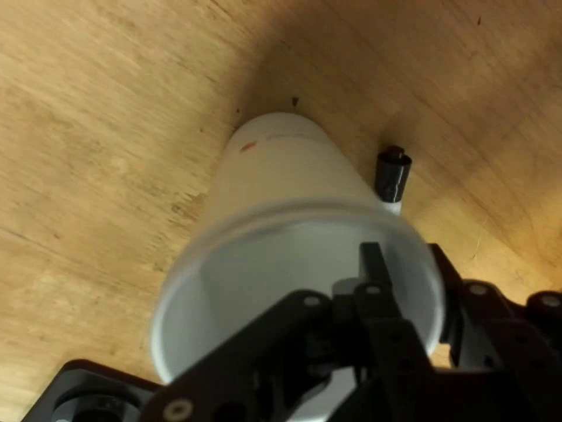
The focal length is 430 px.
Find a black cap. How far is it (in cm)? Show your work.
Position in the image: (394, 162)
Opposite edges: (376, 172), (407, 176)
Apparent size = √((407 - 376)² + (176 - 172)²) = 31 px
Physical size ≈ 1.6 cm
Distance = focal length · physical size / apparent size = 430 · 1.6 / 31 = 22.2 cm
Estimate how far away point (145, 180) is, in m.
0.219
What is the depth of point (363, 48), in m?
0.203
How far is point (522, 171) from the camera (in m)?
0.255
